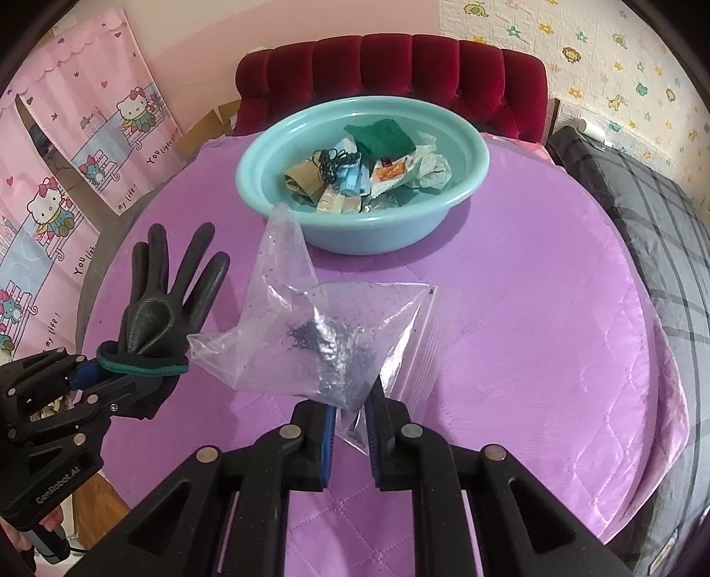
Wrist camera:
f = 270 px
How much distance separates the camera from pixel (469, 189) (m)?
0.190
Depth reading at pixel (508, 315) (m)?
0.231
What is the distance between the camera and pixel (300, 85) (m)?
0.777
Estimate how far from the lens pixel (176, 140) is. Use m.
1.067
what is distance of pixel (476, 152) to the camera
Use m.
0.220
